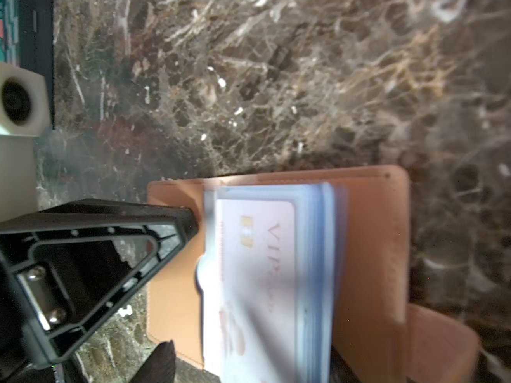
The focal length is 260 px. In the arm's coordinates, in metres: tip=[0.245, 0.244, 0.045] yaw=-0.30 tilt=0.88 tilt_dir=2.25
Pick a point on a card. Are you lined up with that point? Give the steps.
Card: pixel (258, 287)
Where the gripper would land if lowered vertically: (250, 348)
Error right in the image ≈ 0.005 m
Error up in the image ≈ 0.024 m
Image right, in the arm's axes = (cos(yaw), sin(yaw)) = (cos(-0.30), sin(-0.30)) = (0.955, -0.296)
Image up, in the arm's axes = (-sin(yaw), cos(yaw)) = (0.296, 0.955)
Move = error right × image right + error up × image up = 0.005 × (0.955, -0.296) + 0.024 × (0.296, 0.955) = (0.012, 0.021) m
Goal = tip + move = (0.245, 0.244) + (0.012, 0.021) = (0.257, 0.265) m
Length of the move = √(0.012² + 0.021²) = 0.024 m
Lined up (within 0.02 m)? 0.024 ≥ 0.02, so no
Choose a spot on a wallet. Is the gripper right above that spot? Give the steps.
Wallet: pixel (375, 247)
Where the gripper would land if lowered vertically: (250, 348)
Error right in the image ≈ 0.038 m
Error up in the image ≈ 0.038 m
Image right, in the arm's axes = (cos(yaw), sin(yaw)) = (cos(-0.30), sin(-0.30)) = (0.955, -0.296)
Image up, in the arm's axes = (-sin(yaw), cos(yaw)) = (0.296, 0.955)
Move = error right × image right + error up × image up = 0.038 × (0.955, -0.296) + 0.038 × (0.296, 0.955) = (0.048, 0.025) m
Goal = tip + move = (0.245, 0.244) + (0.048, 0.025) = (0.293, 0.269) m
Length of the move = √(0.048² + 0.025²) = 0.054 m
Lined up (within 0.02 m)? 0.054 ≥ 0.02, so no
